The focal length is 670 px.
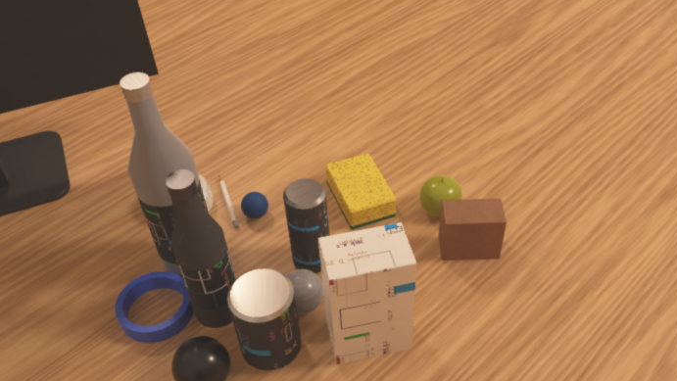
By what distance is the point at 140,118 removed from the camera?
28.88 inches

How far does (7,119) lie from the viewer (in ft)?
3.86

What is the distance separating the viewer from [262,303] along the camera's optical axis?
0.74 meters

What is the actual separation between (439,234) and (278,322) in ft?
0.95

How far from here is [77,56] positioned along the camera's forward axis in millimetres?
979

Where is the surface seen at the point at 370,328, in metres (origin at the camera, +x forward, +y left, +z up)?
(0.765, -0.037, -0.158)

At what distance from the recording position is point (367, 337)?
776 millimetres

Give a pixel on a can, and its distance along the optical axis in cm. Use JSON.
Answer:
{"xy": [306, 221], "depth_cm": 82.7}

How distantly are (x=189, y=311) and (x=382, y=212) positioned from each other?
0.30m

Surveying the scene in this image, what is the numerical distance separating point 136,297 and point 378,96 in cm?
53.7

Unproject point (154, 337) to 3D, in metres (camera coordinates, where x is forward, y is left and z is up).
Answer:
(0.831, 0.226, -0.181)

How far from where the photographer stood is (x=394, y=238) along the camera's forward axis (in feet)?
2.38

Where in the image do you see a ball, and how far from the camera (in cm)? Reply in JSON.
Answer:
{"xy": [254, 205], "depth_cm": 95.4}

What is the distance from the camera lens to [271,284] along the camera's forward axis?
0.76 metres

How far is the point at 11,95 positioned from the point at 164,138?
0.36 meters

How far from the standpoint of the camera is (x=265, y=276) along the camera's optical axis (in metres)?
0.77

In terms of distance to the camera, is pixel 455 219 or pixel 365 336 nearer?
pixel 365 336
